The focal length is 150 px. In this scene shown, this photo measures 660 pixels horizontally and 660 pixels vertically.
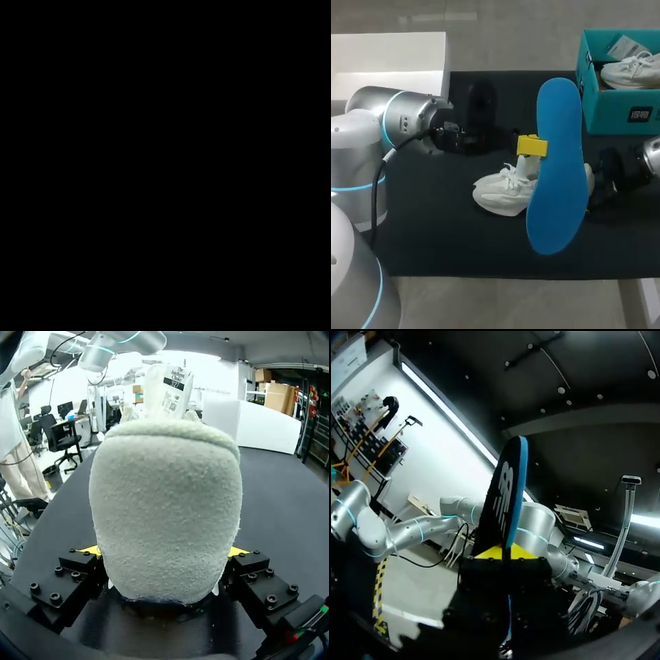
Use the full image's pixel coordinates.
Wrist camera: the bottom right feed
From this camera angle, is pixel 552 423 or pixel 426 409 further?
pixel 426 409

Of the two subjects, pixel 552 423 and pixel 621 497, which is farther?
pixel 621 497

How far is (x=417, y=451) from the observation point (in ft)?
8.270

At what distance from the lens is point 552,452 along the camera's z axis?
9.441 ft

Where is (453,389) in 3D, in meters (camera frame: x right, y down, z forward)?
(-0.925, -2.200, 2.335)

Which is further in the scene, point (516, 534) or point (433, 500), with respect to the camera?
point (433, 500)

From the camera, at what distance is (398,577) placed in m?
1.253

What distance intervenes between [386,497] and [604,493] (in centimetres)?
478.7

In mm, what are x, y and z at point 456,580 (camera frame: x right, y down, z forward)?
(-725, 1547, 2233)

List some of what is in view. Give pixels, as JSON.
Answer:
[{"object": "insole", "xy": [505, 499]}]

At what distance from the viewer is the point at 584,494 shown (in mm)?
3216

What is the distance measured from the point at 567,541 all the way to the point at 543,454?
356.4 centimetres

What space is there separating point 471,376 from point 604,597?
3.569 metres

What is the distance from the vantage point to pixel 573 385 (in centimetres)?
139.2

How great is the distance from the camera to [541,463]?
342.2 cm

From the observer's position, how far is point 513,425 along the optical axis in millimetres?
2648

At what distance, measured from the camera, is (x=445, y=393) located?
2.268 m

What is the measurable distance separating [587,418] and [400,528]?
2.245m
